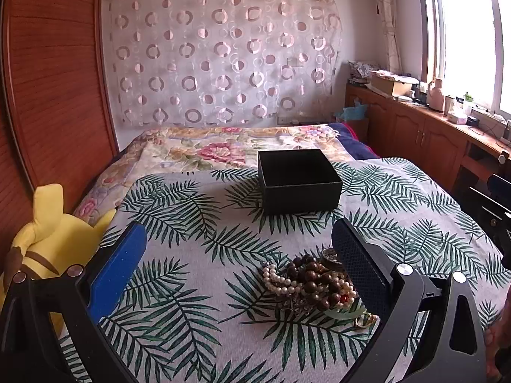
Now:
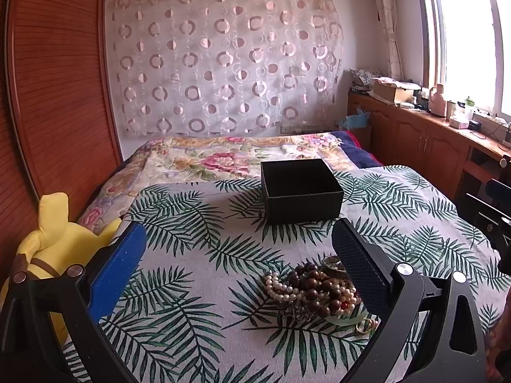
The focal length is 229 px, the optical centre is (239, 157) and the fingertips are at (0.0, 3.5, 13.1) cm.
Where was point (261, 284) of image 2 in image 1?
[258, 276]
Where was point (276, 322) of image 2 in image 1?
[274, 316]
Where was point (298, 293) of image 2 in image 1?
[296, 285]
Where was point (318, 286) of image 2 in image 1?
[317, 279]
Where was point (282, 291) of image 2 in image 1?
[280, 283]
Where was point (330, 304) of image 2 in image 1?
[329, 297]
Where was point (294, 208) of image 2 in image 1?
[292, 198]
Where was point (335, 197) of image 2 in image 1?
[334, 188]
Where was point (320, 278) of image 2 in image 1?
[319, 270]
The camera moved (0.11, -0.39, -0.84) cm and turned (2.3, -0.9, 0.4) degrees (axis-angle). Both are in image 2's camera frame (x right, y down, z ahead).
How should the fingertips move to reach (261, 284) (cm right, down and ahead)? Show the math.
In image 1: (258, 276)
Lens distortion: too large to triangulate
Estimated depth ≈ 25.9 cm
Right of the camera ≈ 2.9 cm
Down from the camera ≈ 16.2 cm
From the fingertips = (right, down, depth) - fingertips = (2.9, 16.2, 25.9) - (0.0, 3.5, 13.1) = (2.9, 12.7, 12.8) cm
Between the fingers? no
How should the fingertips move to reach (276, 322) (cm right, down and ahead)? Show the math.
In image 1: (274, 316)
Lens distortion: too large to triangulate
Estimated depth ≈ 20.5 cm
Right of the camera ≈ 4.2 cm
Down from the camera ≈ 18.5 cm
From the fingertips = (right, down, depth) - fingertips = (4.2, 18.5, 20.5) - (0.0, 3.5, 13.1) = (4.2, 15.0, 7.4) cm
Between the fingers? no
